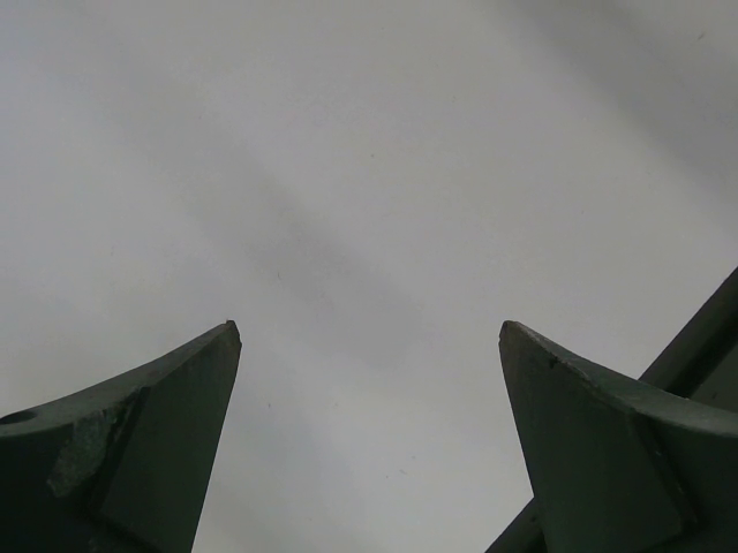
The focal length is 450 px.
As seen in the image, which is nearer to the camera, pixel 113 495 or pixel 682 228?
pixel 113 495

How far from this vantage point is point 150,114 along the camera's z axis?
387mm

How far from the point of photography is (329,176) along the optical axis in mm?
389

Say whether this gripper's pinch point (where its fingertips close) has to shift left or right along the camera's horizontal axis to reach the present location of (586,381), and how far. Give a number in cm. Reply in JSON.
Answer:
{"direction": "right", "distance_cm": 4.6}

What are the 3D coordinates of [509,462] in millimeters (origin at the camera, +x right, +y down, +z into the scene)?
(115, 154, 379)

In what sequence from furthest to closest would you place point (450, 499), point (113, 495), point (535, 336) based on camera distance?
point (450, 499) > point (535, 336) > point (113, 495)

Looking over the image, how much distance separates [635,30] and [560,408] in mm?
444

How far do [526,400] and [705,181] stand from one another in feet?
1.296

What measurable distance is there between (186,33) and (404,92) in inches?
7.82

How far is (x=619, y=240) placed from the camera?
1.292 ft

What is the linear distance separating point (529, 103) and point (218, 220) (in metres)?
0.292

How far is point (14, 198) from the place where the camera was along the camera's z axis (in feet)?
1.243

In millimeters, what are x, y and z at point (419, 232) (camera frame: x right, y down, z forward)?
(40, -41, 388)

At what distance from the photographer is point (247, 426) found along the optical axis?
1.224 ft

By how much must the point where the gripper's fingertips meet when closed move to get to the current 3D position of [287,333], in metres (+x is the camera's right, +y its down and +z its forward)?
(-0.070, 0.027, 0.230)

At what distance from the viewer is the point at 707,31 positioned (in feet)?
1.340

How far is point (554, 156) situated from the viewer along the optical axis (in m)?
0.397

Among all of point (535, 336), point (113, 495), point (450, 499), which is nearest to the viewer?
point (113, 495)

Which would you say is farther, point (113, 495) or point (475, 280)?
point (475, 280)

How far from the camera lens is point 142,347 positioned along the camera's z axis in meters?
0.375

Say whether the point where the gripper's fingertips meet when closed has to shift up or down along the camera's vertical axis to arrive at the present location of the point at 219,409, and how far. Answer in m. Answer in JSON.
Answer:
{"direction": "down", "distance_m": 0.021}

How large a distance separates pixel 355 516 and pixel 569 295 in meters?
0.260

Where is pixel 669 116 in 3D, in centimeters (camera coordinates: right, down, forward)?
(26.8, -14.7, 40.2)

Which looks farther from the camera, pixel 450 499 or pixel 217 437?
pixel 450 499

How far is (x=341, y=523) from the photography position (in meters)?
0.370

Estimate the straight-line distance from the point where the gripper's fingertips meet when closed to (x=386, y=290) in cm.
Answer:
23.5

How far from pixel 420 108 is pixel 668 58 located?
23.3cm
